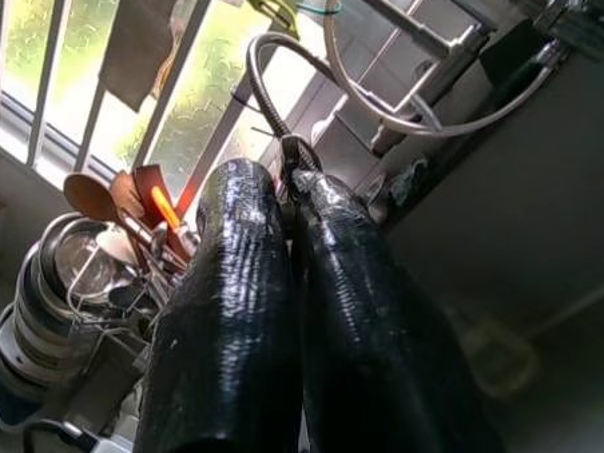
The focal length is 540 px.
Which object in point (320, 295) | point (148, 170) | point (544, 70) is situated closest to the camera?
point (320, 295)

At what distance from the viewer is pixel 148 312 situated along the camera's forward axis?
0.82 metres

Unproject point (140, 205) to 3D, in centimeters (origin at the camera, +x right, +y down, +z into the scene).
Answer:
(-27.4, -3.7, 88.0)

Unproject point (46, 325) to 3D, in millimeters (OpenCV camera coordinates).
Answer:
(-453, 175, 912)

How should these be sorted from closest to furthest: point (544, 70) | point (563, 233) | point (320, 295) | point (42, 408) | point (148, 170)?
point (320, 295)
point (544, 70)
point (563, 233)
point (148, 170)
point (42, 408)

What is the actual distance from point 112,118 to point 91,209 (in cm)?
21.1

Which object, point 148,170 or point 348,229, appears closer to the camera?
point 348,229

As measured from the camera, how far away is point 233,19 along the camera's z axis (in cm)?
73.5

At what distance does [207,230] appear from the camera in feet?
0.24

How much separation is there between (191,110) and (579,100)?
0.57m

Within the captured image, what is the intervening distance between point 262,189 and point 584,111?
52.2 cm

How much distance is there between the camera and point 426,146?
63.8 cm

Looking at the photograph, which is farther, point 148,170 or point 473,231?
point 148,170

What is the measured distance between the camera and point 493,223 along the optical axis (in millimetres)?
624

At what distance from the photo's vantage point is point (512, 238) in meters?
0.63

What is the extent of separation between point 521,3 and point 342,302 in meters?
0.38

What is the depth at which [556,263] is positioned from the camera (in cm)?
62.7

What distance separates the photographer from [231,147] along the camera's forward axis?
2.793 feet

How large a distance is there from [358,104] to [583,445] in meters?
0.41

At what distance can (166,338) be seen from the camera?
2.40 inches

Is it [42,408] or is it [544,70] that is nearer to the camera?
[544,70]

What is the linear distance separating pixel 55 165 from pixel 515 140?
881 millimetres

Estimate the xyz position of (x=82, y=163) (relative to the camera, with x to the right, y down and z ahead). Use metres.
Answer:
(-0.417, -0.119, 0.966)
